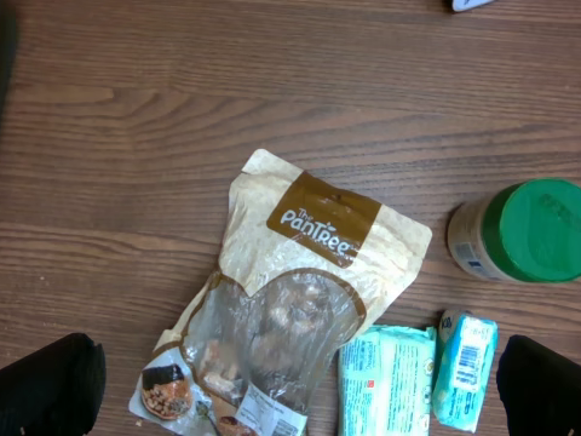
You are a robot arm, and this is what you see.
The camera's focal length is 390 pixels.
Query: Which horizontal direction in the frame should the gripper slide to line up with the green-lidded jar at (529, 233)?
Result: right
Query: Quick question: if the gripper goes left, does it move toward the smaller teal tissue pack at (466, 371)? Write 1 for yes and 0 for no.
Result: 0
Query: is the flat teal tissue pack at (386, 382) right of your jaws? Write 1 for yes and 0 for no.
Result: 1
Query: Would a person carrying the green-lidded jar at (529, 233) over to the tan snack pouch at (299, 291) have to move it toward the right or the left side of the photo?
Result: left
